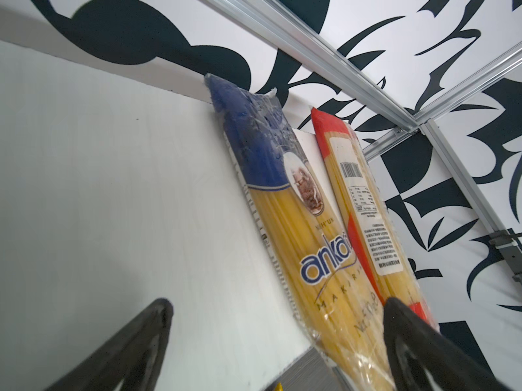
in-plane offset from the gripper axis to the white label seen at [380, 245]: 11.0 cm right, 6.1 cm down
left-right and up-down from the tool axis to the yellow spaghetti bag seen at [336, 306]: 4.2 cm right, 4.0 cm down
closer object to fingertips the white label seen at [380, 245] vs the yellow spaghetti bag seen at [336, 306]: the yellow spaghetti bag
